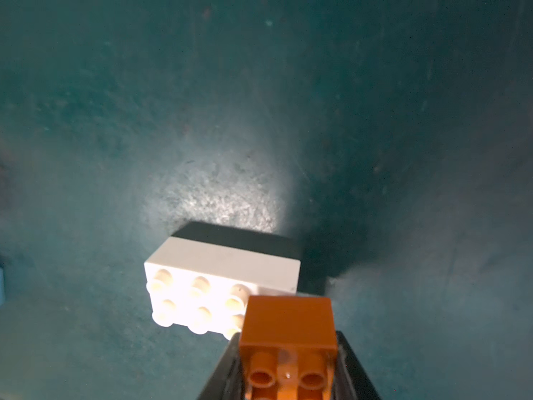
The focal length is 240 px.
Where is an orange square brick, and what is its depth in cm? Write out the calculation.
Position in the image: (288, 341)
Endpoints: (240, 354), (336, 357)
Apparent size = sqrt((336 - 240)^2 + (357 - 354)^2) = 96 px
Physical size ≈ 3.0 cm
Distance = focal length * physical size / apparent size = 240 * 3.0 / 96 = 7.5 cm
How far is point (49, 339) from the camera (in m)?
0.177
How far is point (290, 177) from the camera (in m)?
0.098
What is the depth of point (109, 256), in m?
0.132
